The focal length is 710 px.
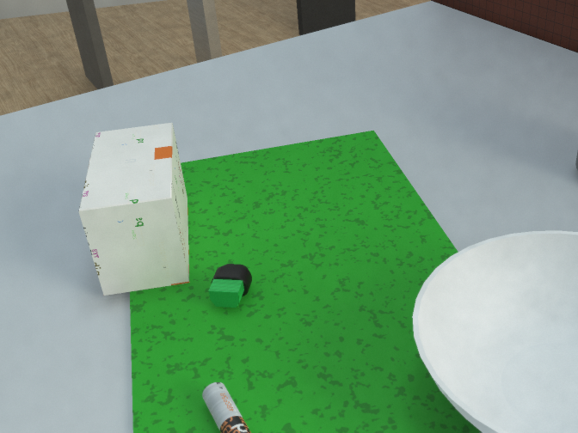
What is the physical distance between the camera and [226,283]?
49.0 cm

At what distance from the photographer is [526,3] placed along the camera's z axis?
0.879 m

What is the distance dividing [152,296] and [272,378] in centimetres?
12.3

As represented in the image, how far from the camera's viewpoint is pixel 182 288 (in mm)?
515

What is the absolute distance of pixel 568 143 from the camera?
0.648 m

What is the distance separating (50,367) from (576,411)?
32.3 centimetres

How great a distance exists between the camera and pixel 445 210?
0.573m

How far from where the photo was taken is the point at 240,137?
0.712 meters

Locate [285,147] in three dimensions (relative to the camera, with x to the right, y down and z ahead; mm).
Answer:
(-3, -67, 681)

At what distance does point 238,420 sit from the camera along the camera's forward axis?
0.391 meters

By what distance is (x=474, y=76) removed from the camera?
792 millimetres

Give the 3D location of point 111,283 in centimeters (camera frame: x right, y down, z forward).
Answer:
(-12.6, 4.8, 51.0)

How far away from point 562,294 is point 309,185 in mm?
247

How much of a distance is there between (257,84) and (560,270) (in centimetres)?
46.9
